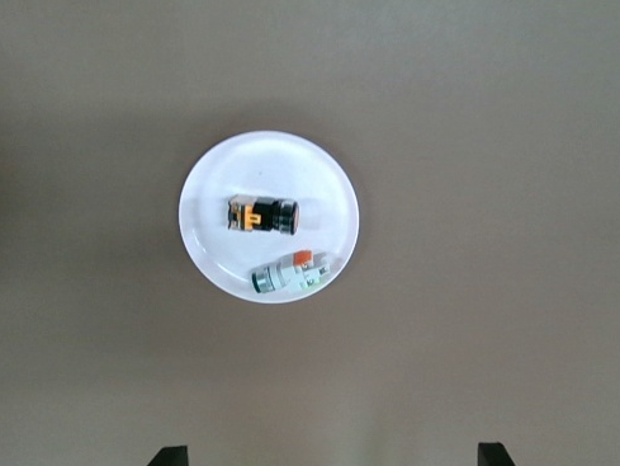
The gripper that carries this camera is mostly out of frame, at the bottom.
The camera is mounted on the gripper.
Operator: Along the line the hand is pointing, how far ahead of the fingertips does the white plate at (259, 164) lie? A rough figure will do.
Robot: 35 cm or so.
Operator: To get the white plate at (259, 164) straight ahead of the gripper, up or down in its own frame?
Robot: You'd move up.
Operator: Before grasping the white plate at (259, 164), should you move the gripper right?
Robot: no
